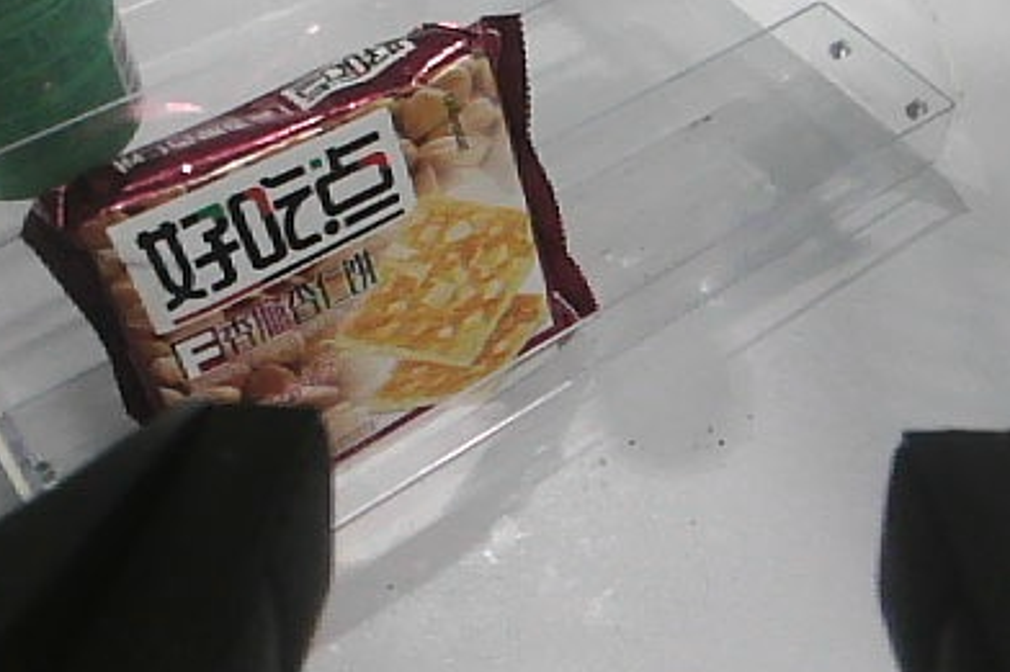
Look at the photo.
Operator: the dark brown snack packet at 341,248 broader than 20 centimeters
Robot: No.
